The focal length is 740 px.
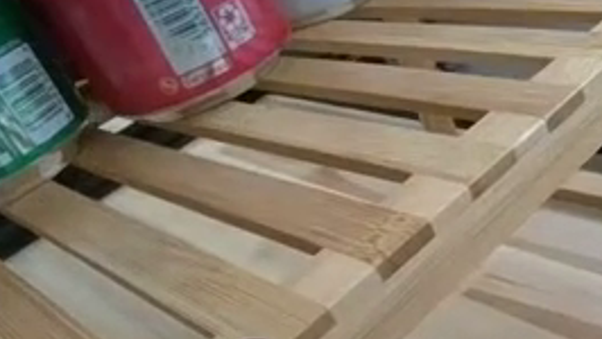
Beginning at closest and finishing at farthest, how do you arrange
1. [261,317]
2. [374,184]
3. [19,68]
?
[261,317]
[374,184]
[19,68]

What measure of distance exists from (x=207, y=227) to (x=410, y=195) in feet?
0.178

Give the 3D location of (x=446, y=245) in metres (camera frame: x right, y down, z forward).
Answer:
(0.029, 0.015, 0.145)

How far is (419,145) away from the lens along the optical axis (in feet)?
0.557

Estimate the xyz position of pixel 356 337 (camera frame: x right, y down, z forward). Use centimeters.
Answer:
(1.0, 3.1, 13.5)

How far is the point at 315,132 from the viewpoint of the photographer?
198mm

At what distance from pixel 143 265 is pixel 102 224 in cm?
3.2

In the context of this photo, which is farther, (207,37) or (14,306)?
(207,37)

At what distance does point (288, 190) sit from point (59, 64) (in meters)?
0.091

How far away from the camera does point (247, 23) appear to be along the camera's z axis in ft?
0.783

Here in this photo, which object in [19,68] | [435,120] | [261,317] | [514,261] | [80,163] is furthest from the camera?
[514,261]

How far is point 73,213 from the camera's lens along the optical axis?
21.2 cm

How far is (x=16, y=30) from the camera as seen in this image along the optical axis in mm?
219

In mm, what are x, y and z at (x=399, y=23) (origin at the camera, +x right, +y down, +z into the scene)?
(33, -48, 247)

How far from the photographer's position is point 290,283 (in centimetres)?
14.3

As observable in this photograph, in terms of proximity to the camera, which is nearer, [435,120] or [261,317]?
[261,317]

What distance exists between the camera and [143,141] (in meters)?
0.241

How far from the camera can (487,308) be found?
0.363m

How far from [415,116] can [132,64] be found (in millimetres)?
86

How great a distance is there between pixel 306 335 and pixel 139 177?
4.04 inches

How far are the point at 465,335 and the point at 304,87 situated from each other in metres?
0.181

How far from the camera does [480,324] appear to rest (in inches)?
14.01

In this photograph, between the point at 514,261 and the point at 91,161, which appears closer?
the point at 91,161
